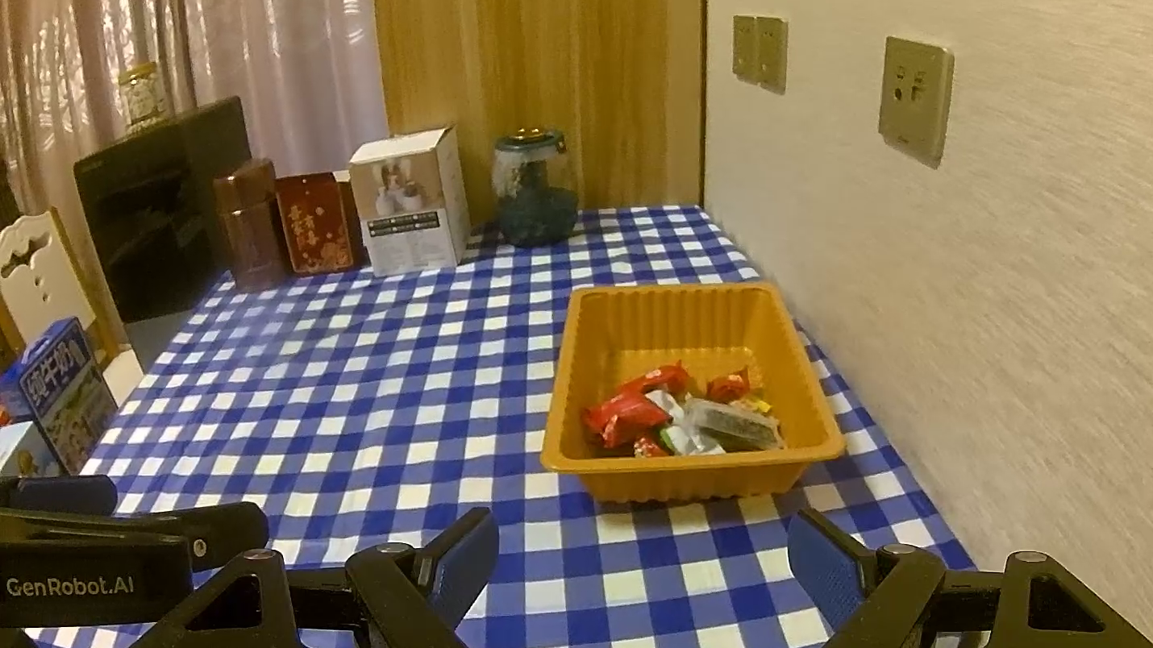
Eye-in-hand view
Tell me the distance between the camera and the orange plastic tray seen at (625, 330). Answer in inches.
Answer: The orange plastic tray seen at (625, 330) is at a depth of 25.1 inches.
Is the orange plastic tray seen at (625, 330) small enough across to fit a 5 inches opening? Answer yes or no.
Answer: No
